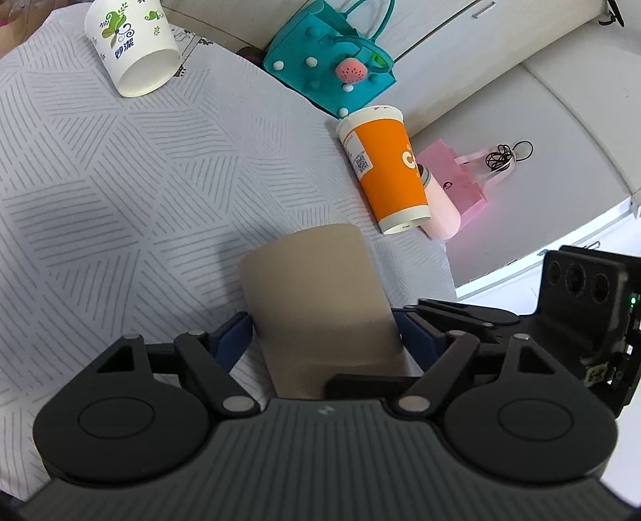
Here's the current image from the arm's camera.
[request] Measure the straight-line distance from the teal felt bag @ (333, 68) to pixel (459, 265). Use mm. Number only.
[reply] 664
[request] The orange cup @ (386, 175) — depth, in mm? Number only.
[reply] 297
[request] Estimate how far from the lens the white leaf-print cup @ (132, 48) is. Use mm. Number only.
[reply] 126
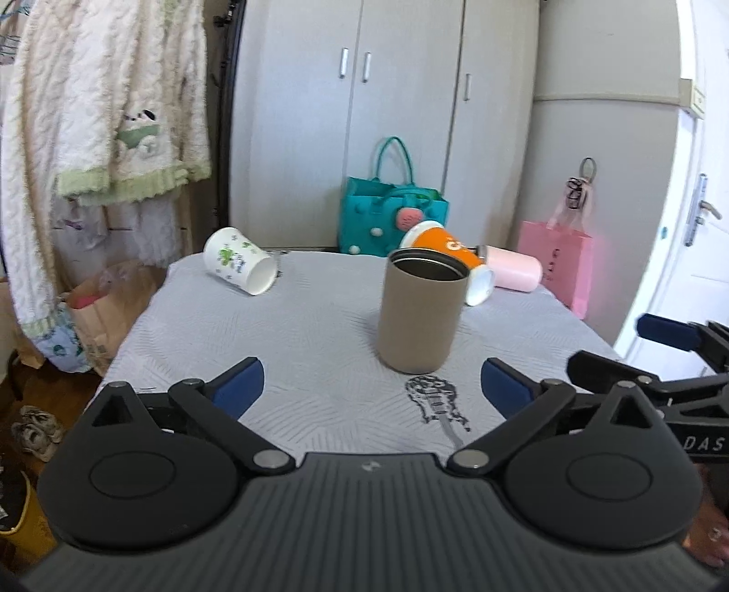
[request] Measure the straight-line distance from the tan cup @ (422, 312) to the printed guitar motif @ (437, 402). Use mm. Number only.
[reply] 82
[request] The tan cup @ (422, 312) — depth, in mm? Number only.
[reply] 276
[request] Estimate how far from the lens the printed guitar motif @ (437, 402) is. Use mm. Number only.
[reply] 279
